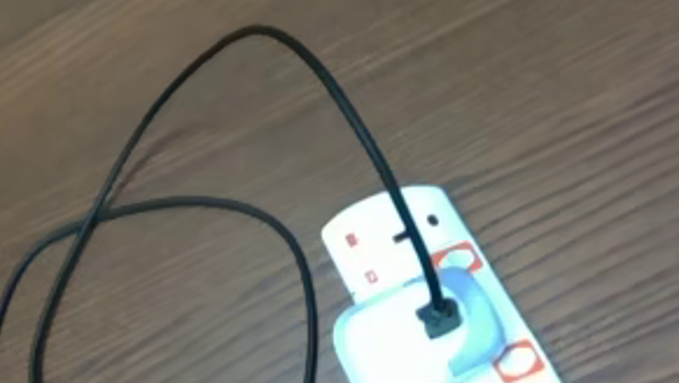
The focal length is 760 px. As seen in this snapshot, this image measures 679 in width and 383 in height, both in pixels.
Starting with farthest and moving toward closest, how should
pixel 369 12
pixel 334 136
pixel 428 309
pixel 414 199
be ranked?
1. pixel 369 12
2. pixel 334 136
3. pixel 414 199
4. pixel 428 309

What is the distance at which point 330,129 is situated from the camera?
0.448 m

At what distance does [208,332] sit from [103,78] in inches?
7.91

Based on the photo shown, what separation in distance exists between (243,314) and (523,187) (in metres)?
0.163

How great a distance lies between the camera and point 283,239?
0.426m

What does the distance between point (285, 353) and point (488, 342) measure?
0.118 metres

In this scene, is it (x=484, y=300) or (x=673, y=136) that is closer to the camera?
(x=484, y=300)

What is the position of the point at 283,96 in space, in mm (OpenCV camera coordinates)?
(-35, -58, 465)

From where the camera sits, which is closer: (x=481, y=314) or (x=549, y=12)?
(x=481, y=314)

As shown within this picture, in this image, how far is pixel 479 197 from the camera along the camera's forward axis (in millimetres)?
411

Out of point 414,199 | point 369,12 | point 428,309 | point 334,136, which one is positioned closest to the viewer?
point 428,309

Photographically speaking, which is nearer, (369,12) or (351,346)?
(351,346)

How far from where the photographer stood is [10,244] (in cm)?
46.6

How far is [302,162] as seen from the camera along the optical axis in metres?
0.444

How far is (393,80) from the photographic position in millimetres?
452

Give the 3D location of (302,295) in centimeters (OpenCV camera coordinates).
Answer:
(-2.1, 5.6, 41.0)

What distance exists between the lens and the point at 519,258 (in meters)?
0.393

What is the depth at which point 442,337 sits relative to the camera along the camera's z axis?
1.066 ft

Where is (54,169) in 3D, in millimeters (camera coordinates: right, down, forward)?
(-188, -15, 482)

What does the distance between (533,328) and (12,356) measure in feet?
0.970

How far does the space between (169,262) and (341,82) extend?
0.487 feet

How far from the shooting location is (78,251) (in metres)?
0.451

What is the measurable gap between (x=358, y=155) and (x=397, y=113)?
0.111 ft
